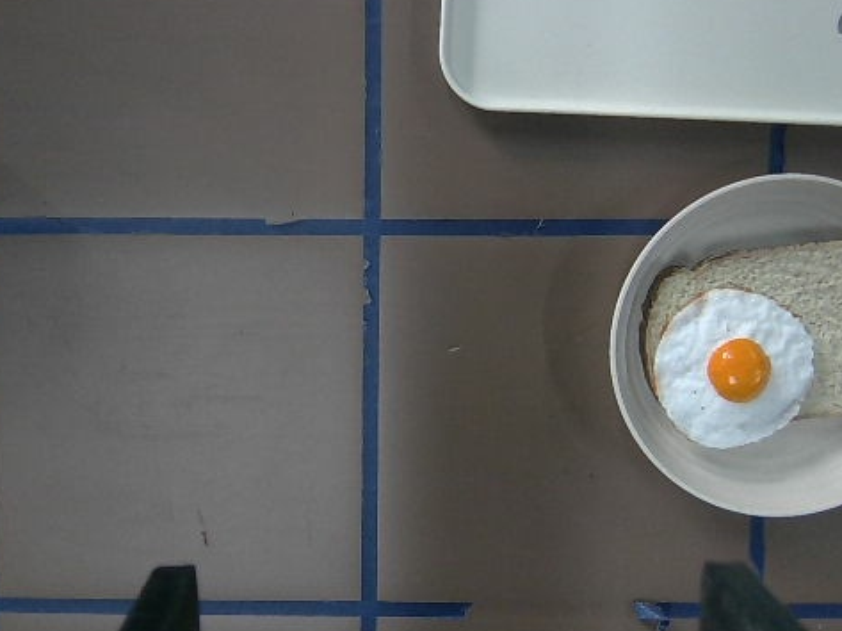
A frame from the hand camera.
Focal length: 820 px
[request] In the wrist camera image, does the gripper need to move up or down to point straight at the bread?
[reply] up
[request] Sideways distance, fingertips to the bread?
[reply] 0.247 m to the right
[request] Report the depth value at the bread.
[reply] about 0.477 m
